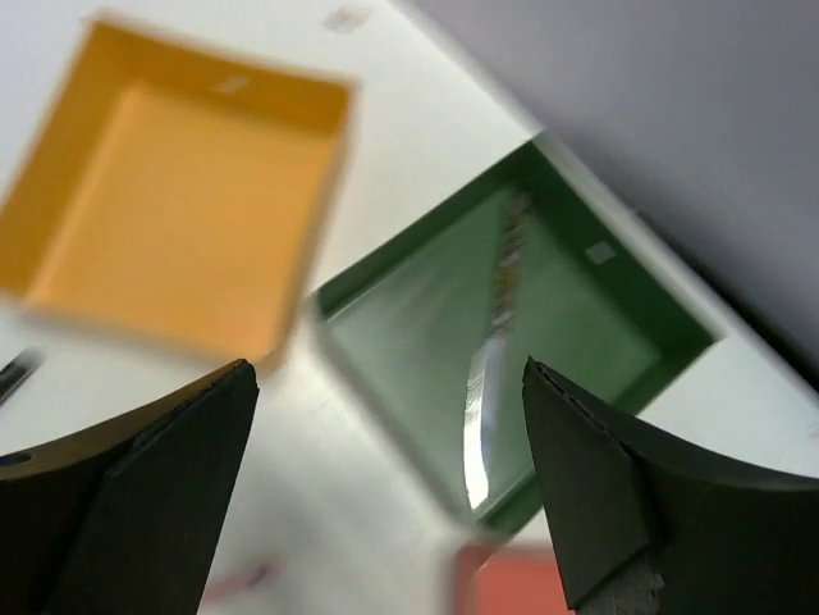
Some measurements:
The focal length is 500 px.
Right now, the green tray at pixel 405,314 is 21.5cm from the gripper tips.
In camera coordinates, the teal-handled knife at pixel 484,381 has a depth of 35.8cm.
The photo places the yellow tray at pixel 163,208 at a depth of 36.3cm.
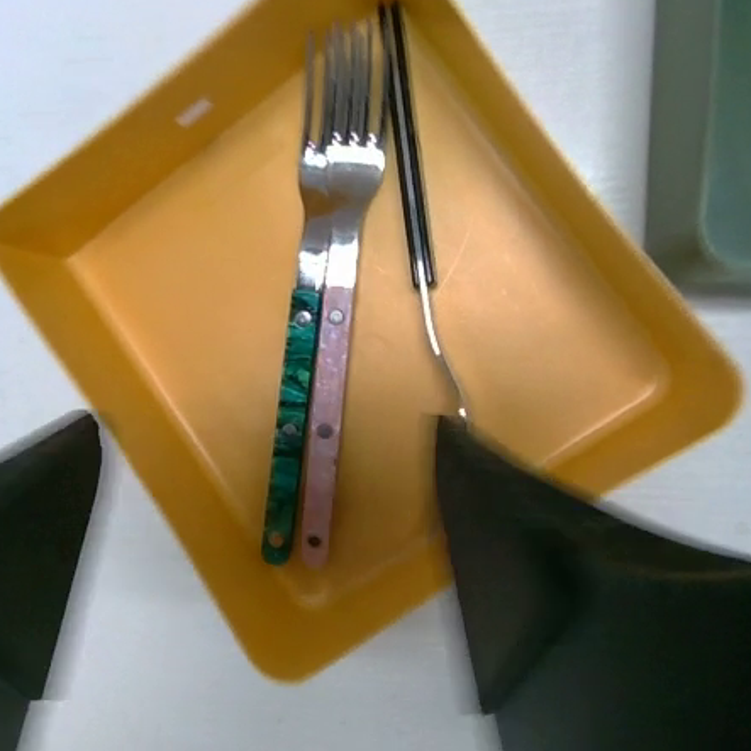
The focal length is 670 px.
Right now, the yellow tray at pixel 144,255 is 16.4cm from the gripper tips.
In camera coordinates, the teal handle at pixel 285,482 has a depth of 27.1cm.
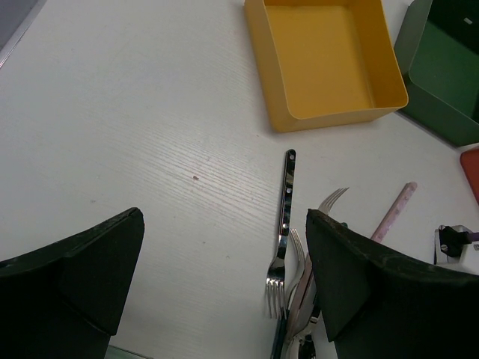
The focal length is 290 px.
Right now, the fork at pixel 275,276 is 24.7cm from the gripper tips.
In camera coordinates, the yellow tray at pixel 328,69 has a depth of 43.6cm.
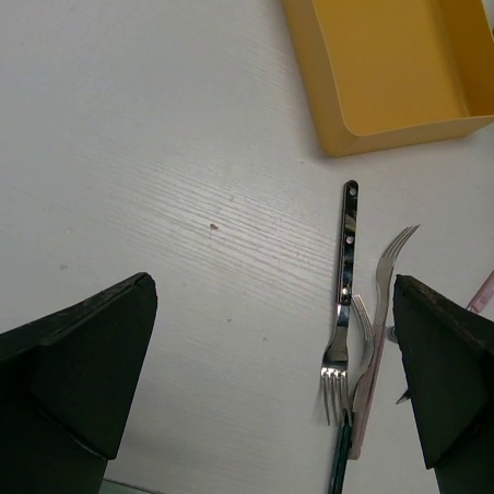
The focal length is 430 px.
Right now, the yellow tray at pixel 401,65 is 37.1cm from the gripper tips.
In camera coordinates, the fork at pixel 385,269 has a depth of 40.0cm.
